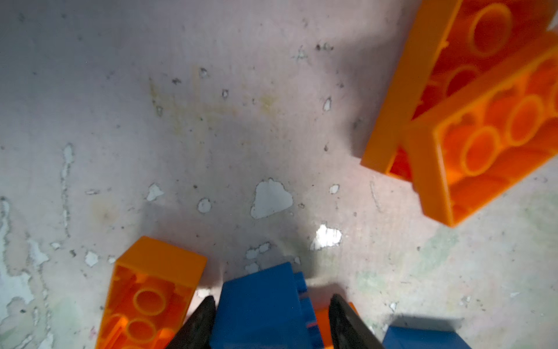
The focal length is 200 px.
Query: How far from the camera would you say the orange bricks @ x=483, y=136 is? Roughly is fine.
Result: The camera is 0.06 m from the orange bricks @ x=483, y=136.
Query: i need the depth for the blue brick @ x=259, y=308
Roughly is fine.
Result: 0.08 m.
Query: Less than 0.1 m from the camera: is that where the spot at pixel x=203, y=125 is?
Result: Yes.
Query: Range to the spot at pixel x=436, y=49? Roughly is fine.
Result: Around 0.06 m.
